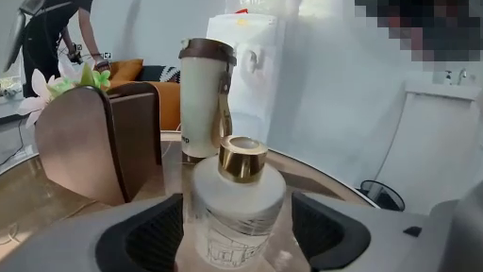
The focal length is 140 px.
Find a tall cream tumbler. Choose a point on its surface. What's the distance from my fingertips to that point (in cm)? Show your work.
Where the fingertips would meet: pixel (249, 191), depth: about 11.0 cm
Tall cream tumbler: pixel (204, 98), depth: about 19.5 cm
Ahead = object depth - fingertip depth = 19.5 - 11.0 = 8.5 cm
Right of the fingertips: about -5.7 cm
Down from the fingertips: about -9.2 cm
Total distance = sqrt(ahead^2 + right^2 + down^2) = sqrt(8.5^2 + (-5.7)^2 + (-9.2)^2) = 13.8 cm
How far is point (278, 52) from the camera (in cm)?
46.2
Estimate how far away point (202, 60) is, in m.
0.18
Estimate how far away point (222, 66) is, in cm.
18.9
